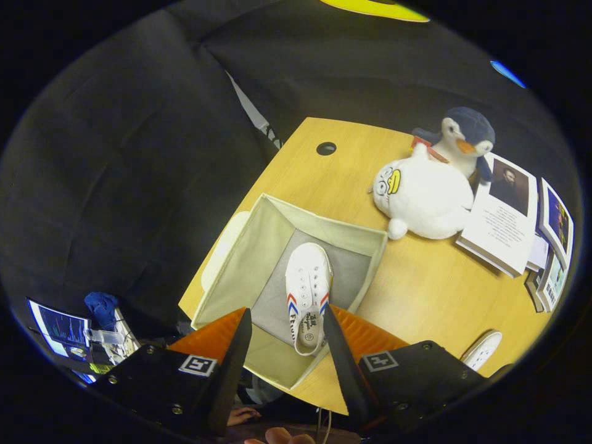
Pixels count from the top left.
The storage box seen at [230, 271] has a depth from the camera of 29.5 cm.
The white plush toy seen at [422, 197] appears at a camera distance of 28.8 cm.
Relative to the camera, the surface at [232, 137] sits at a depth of 80.5 cm.
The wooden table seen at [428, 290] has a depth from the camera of 30.1 cm.
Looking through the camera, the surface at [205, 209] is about 87.9 cm away.
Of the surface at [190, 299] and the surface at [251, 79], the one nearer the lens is the surface at [190, 299].
